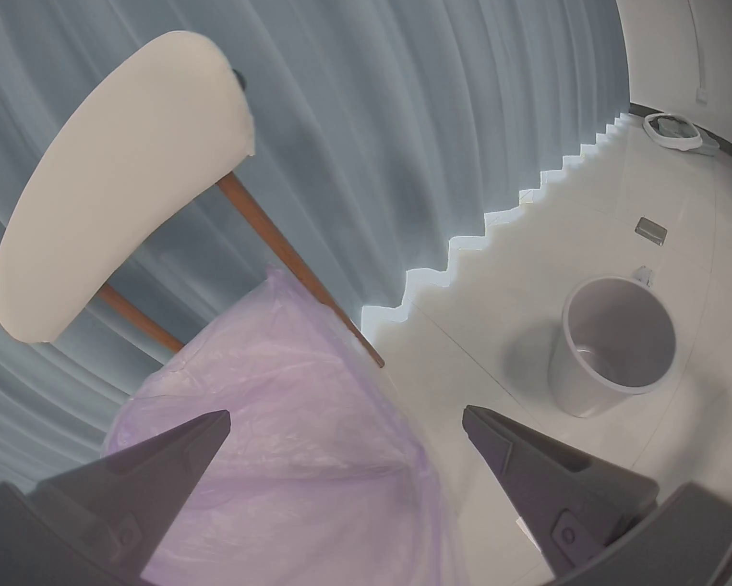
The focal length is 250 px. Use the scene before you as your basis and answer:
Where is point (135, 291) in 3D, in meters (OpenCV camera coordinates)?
(-0.487, -0.001, 0.398)

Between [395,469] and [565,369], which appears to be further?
[565,369]

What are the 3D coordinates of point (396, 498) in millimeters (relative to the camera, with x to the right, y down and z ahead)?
(23, 133, 134)

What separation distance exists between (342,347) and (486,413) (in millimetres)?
163

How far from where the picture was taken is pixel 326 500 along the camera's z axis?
137 mm

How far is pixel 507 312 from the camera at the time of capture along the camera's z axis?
25.89 inches

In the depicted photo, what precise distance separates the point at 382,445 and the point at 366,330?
63.5cm

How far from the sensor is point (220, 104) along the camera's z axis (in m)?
0.15

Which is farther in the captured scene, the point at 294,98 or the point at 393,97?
the point at 393,97

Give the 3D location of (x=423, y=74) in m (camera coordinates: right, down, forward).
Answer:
(0.160, -0.554, 0.504)

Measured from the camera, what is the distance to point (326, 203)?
1.763 feet

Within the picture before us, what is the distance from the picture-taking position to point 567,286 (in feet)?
2.05

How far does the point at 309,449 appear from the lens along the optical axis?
0.17 m

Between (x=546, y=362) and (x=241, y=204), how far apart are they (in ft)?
2.35

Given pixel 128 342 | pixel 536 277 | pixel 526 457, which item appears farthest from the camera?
pixel 536 277

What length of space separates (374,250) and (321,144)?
28.0 cm

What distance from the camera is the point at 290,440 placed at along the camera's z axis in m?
0.18

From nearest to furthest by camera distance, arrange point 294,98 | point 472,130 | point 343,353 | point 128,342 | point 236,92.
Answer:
point 236,92 → point 343,353 → point 294,98 → point 128,342 → point 472,130

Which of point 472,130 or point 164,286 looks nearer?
point 164,286

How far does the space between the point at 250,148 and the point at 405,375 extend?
62.3cm

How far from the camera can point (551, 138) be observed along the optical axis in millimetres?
812

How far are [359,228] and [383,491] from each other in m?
0.51

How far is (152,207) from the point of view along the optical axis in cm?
23.4
